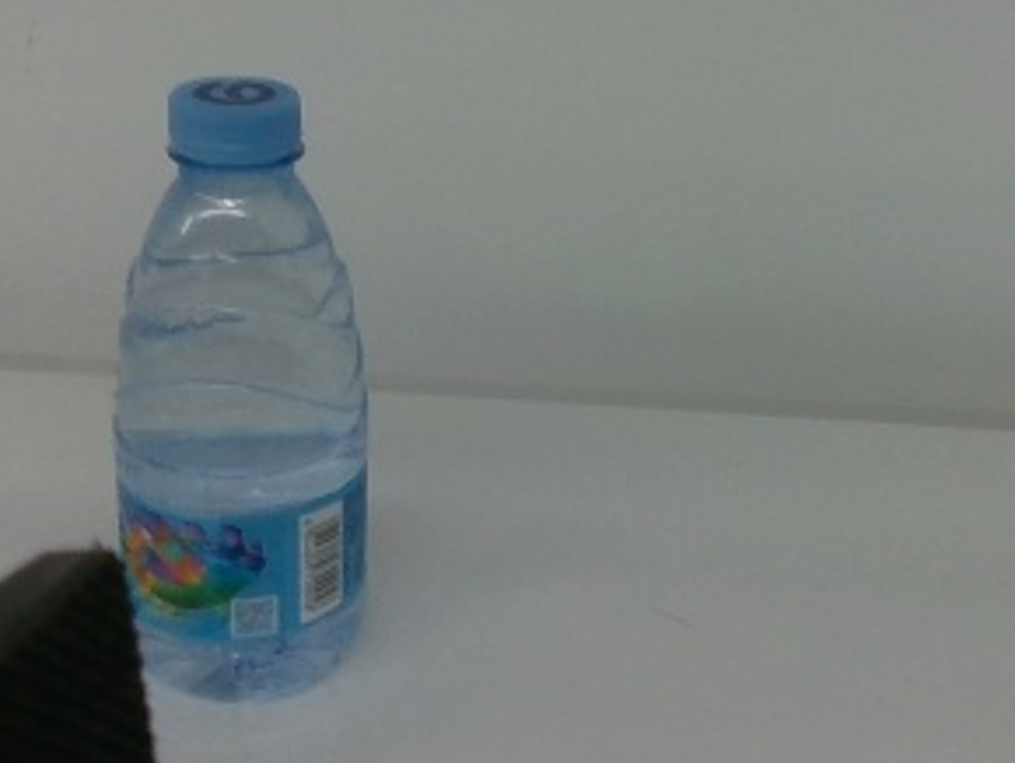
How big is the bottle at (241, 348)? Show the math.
Actual size ≈ 16.7 cm
Edges: (241, 78), (241, 698)
Size in pixels = 698 - 78 = 620 px
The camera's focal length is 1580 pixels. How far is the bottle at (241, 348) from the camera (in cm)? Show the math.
Distance from the camera = focal length * actual size / size in pixels = 1580 * 16.7 / 620 = 42.6 cm
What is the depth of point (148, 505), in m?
0.417
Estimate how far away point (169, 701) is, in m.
0.429
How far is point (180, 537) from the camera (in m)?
0.412
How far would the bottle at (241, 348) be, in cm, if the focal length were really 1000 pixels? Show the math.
Distance from the camera = focal length * actual size / size in pixels = 1000 * 16.7 / 620 = 26.9 cm
